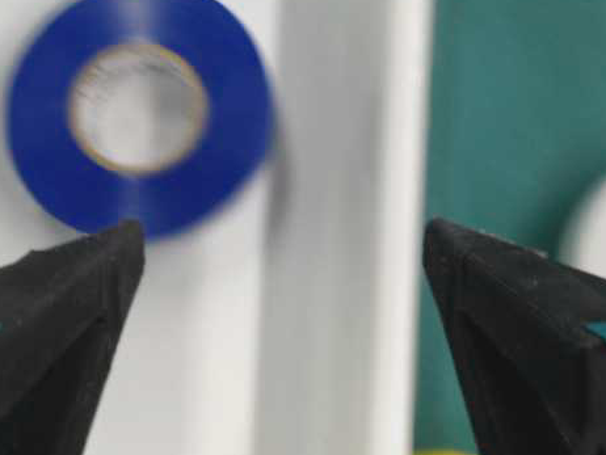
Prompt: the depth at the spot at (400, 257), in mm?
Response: Depth: 201 mm.

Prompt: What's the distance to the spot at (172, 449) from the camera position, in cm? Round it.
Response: 24 cm from the camera.

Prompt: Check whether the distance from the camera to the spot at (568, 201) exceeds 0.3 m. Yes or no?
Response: No.

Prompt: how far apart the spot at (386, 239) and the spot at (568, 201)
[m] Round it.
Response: About 0.07 m, straight-line.

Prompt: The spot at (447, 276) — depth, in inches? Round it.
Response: Depth: 6 in.

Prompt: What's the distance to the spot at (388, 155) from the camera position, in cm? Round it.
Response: It's 20 cm away.

